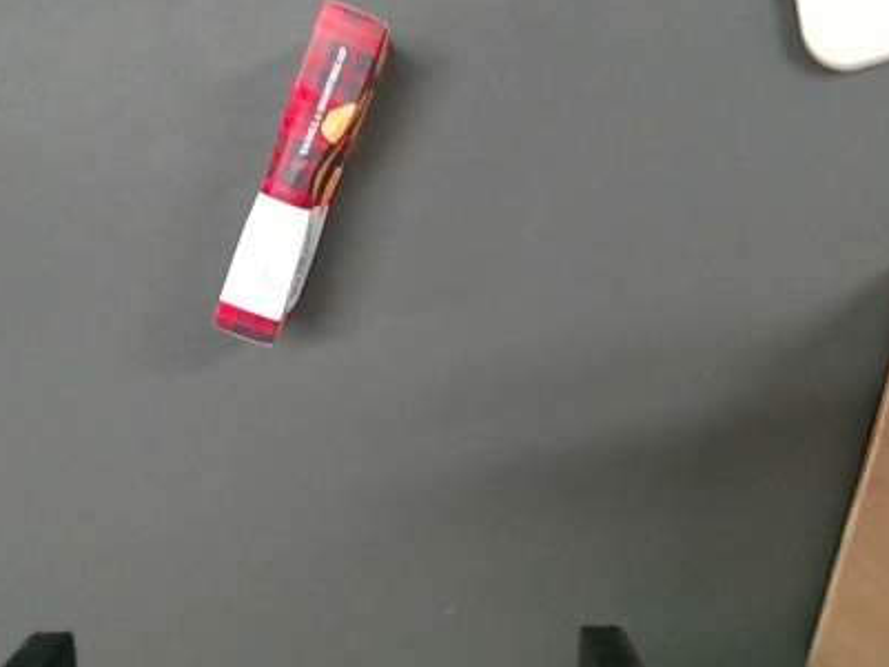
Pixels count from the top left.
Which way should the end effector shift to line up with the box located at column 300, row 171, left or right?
left
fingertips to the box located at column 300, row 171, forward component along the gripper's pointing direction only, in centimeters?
around 38.7 cm
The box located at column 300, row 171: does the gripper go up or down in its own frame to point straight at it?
up
